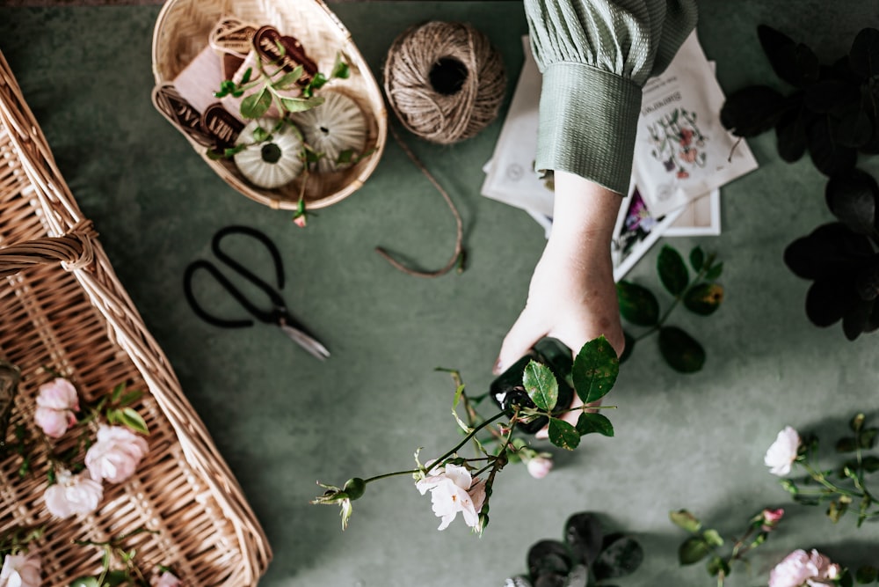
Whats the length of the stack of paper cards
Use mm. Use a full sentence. The overall length of the stack of paper cards works out to 255 mm.
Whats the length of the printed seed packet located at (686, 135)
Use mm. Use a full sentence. The overall length of the printed seed packet located at (686, 135) works out to 165 mm.
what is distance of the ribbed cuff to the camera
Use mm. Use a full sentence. Seen from the camera, the ribbed cuff lies at a depth of 719 mm.
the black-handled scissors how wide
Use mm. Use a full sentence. Edge to edge, the black-handled scissors spans 87 mm.
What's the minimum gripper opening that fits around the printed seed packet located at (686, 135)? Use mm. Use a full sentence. Measured across, the printed seed packet located at (686, 135) comes to 103 mm.
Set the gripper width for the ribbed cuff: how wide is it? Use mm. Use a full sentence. A gripper closing on the ribbed cuff needs an opening of about 83 mm.
